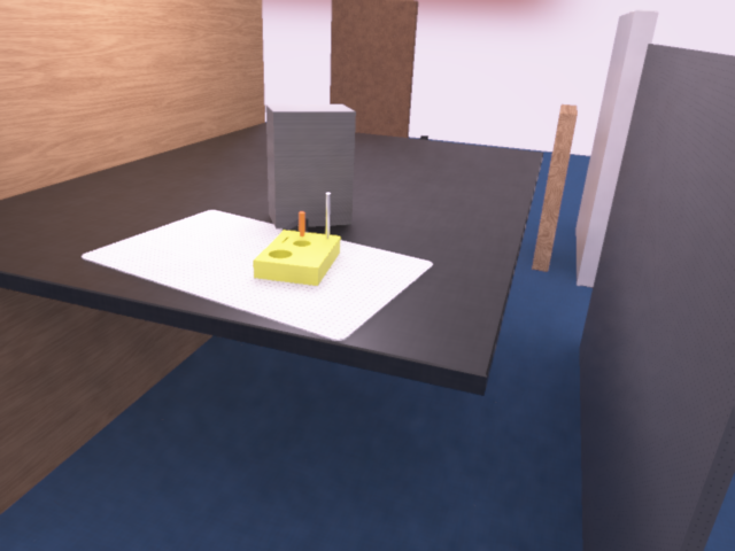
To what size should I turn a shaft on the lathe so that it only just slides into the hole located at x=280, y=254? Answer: 0.033 m
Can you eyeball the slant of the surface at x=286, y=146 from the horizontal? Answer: 90°
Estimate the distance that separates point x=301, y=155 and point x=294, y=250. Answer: 0.199 m
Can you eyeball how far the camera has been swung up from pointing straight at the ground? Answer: 66°
